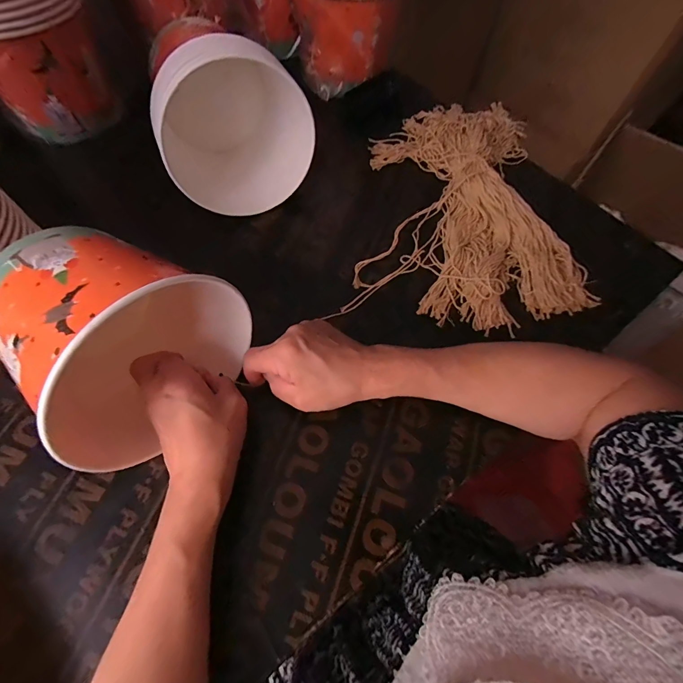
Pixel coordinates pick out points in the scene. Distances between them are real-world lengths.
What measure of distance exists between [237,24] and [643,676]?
0.82 metres

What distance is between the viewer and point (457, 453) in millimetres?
329

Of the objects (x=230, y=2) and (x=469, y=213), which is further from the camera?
(x=230, y=2)

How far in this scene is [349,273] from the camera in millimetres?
423

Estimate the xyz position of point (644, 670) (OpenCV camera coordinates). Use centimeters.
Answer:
(14.0, 15.3, 16.4)

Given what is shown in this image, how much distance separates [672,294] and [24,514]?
854mm

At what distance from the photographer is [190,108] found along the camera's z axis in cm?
45.5

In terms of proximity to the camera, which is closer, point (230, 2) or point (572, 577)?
point (572, 577)

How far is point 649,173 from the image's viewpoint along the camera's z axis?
0.82m

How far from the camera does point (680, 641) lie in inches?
6.38

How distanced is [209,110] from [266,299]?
0.26 metres

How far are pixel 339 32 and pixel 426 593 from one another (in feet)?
2.17

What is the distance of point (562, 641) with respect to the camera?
19.4 centimetres

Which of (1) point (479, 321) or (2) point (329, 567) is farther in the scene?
(1) point (479, 321)

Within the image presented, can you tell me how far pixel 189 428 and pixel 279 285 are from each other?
22.6 cm

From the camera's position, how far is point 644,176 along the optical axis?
84.2 cm

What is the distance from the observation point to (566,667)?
18.4cm

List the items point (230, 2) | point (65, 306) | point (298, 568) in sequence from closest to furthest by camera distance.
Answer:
1. point (65, 306)
2. point (298, 568)
3. point (230, 2)

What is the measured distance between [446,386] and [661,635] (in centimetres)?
17.7

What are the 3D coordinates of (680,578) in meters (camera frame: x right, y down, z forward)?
(0.171, 0.120, 0.179)

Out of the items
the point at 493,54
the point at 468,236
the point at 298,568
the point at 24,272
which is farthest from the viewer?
the point at 493,54

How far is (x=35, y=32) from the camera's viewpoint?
40.1 centimetres

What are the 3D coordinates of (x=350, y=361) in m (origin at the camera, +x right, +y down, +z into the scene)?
(0.007, 0.017, 0.295)
